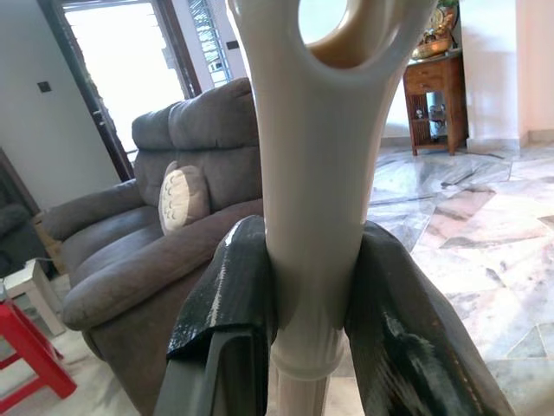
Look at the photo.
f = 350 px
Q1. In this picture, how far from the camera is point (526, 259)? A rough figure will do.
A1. 126 centimeters

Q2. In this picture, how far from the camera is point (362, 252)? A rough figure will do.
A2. 8 centimeters

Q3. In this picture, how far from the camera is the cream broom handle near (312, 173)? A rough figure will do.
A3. 6 centimeters

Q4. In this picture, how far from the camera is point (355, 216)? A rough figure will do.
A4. 7 centimeters

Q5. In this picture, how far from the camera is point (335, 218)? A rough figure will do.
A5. 7 centimeters

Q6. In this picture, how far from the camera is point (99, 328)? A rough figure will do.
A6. 84 centimeters

